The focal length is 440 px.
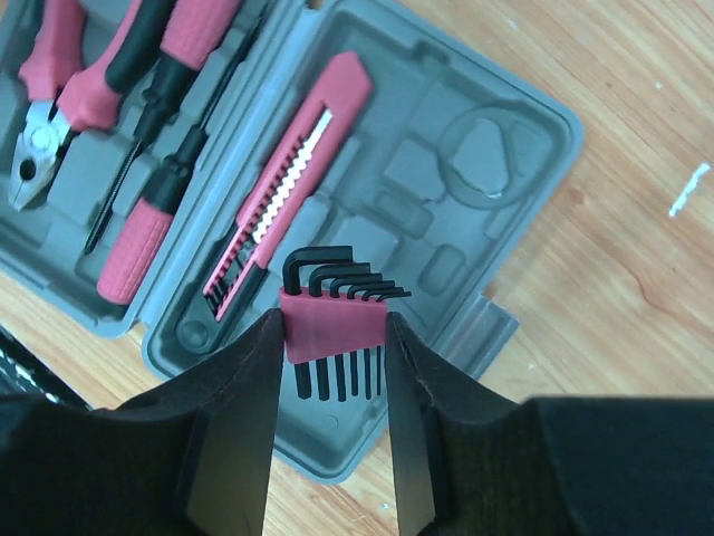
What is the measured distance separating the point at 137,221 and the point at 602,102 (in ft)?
0.720

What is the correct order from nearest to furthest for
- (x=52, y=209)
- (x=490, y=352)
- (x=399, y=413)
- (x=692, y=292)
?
(x=399, y=413) < (x=490, y=352) < (x=692, y=292) < (x=52, y=209)

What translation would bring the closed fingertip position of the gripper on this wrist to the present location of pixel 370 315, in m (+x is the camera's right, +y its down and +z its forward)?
(0.012, -0.003, -0.006)

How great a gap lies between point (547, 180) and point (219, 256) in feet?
0.491

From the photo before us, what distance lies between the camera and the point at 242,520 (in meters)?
0.085

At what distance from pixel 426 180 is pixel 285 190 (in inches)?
2.52

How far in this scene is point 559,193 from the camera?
0.199m

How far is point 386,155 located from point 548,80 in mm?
79

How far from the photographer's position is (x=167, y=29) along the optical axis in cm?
19.2

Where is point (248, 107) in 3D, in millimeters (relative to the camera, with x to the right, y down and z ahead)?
(-47, -70, 192)

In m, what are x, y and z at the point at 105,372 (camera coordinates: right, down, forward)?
(-0.141, 0.061, 0.245)

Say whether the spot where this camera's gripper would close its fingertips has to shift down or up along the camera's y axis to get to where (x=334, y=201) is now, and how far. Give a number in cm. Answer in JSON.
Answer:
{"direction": "up", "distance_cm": 4.9}

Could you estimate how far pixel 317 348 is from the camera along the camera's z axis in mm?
148

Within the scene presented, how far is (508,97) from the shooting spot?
0.178 m

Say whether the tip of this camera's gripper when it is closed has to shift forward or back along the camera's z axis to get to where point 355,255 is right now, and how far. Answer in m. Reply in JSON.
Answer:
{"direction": "forward", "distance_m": 0.049}

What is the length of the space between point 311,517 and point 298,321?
157mm

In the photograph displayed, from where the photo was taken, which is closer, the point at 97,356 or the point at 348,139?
the point at 348,139

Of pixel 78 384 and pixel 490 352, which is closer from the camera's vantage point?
pixel 490 352

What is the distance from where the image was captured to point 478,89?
0.183 metres

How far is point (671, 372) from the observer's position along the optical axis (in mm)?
204

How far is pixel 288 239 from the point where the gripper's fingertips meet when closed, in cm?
6.6

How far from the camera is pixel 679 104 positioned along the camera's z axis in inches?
7.38

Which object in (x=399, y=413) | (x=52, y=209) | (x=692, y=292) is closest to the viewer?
(x=399, y=413)

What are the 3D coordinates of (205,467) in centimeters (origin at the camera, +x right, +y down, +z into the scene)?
(-2.2, 2.9, 6.3)

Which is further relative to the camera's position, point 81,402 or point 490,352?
point 81,402

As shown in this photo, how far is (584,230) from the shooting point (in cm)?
20.0

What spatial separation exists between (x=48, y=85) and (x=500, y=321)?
0.231 m
